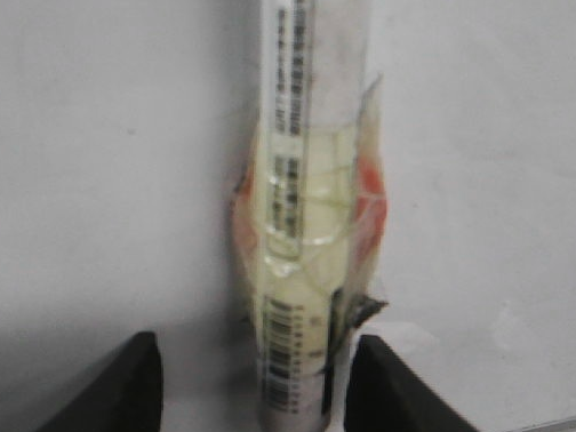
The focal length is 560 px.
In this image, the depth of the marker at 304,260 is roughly 3 in.
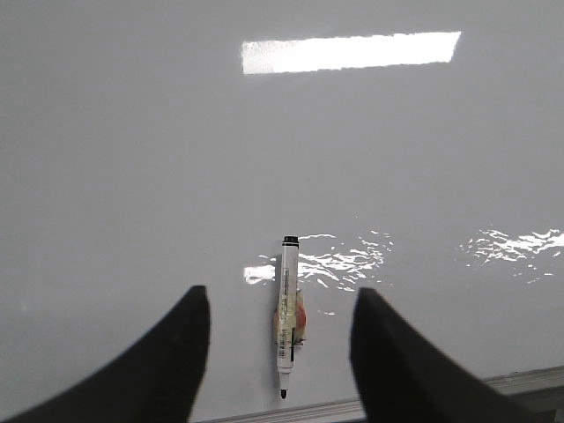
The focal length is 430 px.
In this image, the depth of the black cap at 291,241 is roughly 14 in.
